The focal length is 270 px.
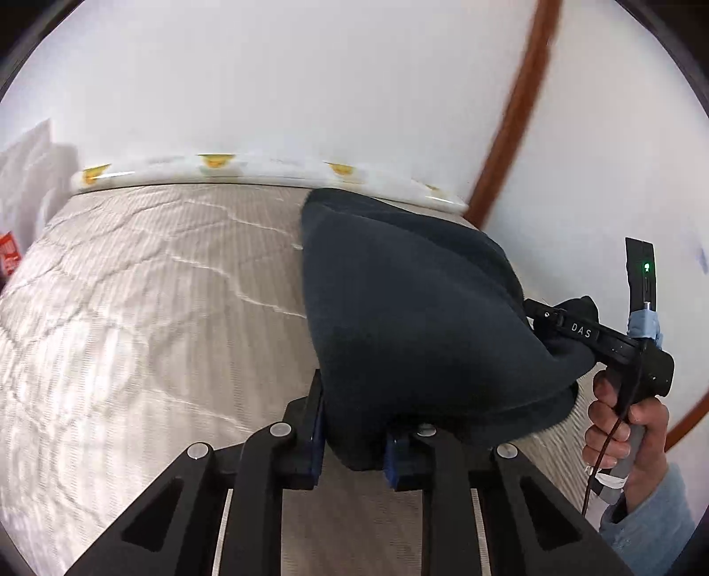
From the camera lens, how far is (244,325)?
19.8cm

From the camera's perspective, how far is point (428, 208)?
0.62 m

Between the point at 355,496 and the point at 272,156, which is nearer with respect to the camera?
the point at 355,496

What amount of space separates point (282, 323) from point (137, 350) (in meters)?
0.12

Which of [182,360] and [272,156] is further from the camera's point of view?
[272,156]

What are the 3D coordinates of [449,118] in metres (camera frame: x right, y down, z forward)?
(0.253, -0.479, 0.546)

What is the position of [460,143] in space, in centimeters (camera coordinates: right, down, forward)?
(30.0, -44.3, 60.8)

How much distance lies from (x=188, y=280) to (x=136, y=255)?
0.08m

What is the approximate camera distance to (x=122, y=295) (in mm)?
177

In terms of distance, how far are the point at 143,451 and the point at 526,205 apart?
2.804 feet

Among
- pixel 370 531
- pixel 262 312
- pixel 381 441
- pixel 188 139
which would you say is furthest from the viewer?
pixel 188 139

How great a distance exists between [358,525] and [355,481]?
27 mm

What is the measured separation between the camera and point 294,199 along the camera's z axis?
1.377 ft

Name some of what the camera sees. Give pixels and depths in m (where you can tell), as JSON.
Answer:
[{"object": "dark cloth", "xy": [412, 310]}, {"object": "mattress", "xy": [146, 310], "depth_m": 0.176}]

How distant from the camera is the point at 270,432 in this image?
0.234ft

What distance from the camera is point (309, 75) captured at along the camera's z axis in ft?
1.25

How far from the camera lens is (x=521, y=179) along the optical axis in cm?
59.5

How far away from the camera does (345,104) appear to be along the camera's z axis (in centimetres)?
45.1
